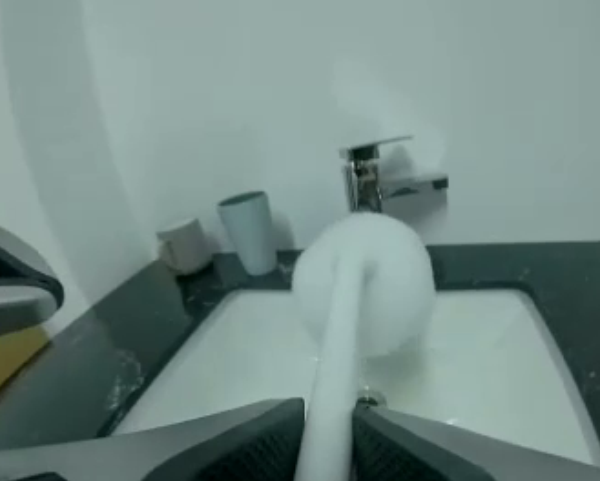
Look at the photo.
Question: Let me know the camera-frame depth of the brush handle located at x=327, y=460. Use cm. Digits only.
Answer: 9

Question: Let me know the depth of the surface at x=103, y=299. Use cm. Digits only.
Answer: 54

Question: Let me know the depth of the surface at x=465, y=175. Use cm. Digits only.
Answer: 40

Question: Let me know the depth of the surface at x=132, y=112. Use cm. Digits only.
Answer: 52

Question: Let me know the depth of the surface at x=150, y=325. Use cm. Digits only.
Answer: 41

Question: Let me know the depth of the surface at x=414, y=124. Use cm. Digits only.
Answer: 39

